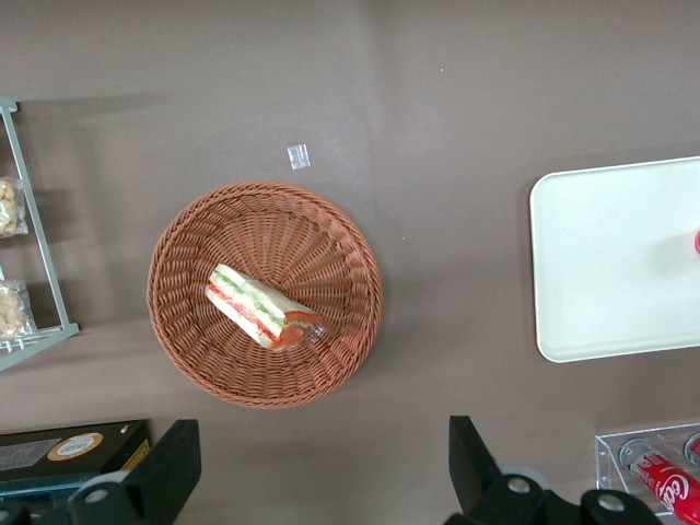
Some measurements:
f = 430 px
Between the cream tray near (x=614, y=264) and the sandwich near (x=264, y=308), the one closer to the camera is the sandwich.
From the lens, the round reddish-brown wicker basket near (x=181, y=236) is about 20.8in away.
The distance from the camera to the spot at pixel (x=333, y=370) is 22.2in.
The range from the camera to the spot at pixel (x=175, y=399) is 24.1in.
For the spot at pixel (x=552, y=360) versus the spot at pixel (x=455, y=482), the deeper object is the spot at pixel (x=552, y=360).
